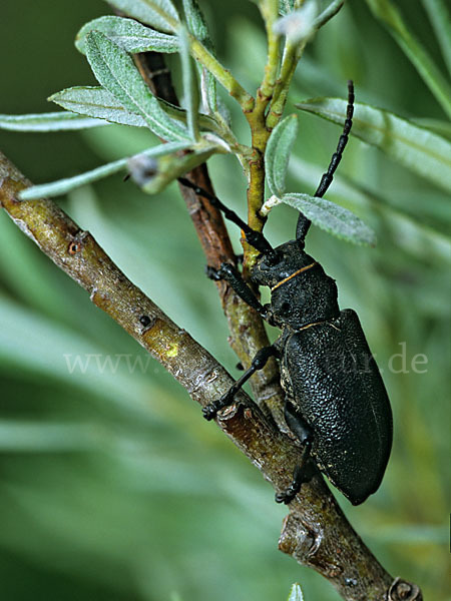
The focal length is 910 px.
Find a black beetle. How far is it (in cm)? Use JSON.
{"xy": [316, 358], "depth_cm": 8.2}
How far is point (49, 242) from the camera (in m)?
0.063
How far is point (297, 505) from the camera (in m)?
0.064
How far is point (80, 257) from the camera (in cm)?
6.3
